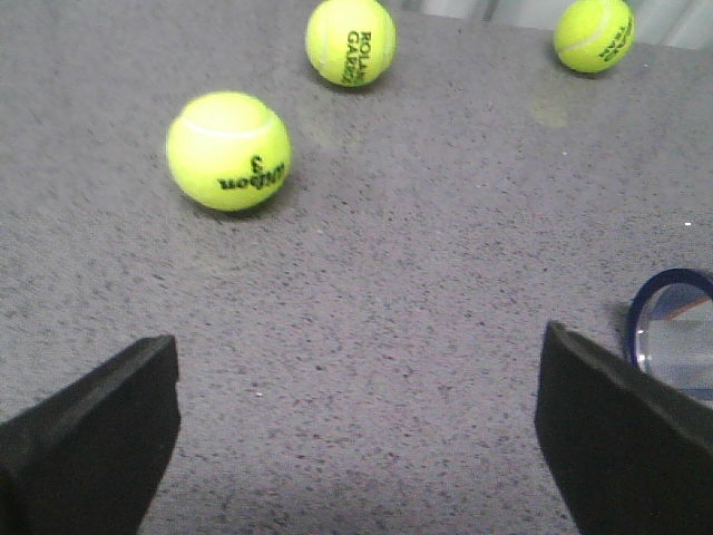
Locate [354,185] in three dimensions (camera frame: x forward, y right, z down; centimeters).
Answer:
(36.4, -0.2, -3.8)

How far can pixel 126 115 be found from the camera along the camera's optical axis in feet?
1.223

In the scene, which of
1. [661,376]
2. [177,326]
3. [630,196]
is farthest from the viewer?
[630,196]

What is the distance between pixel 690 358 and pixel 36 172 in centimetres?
39.7

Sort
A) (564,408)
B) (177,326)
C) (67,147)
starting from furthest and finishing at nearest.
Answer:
(67,147), (177,326), (564,408)

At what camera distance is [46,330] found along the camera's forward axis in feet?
0.869

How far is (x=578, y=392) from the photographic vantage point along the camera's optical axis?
0.293ft

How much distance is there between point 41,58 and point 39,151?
0.342ft

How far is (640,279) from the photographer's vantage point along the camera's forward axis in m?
0.351

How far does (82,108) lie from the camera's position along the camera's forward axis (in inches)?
14.57

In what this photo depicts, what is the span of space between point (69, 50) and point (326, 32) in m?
0.194

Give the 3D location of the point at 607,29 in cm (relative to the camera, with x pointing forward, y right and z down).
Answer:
(46.2, 21.0, -17.8)

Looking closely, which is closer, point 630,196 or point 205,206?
point 205,206

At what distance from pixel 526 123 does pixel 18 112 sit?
36.7 cm

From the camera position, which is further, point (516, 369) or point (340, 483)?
point (516, 369)

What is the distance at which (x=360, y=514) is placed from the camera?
0.235 metres

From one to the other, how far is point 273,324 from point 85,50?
27.7 cm

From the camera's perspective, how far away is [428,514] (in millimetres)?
239

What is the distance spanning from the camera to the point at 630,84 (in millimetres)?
510

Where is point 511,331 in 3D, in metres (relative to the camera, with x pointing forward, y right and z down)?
(0.308, 0.087, 0.050)

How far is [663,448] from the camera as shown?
0.232 feet

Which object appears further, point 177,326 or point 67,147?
point 67,147

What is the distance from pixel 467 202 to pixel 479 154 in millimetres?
55
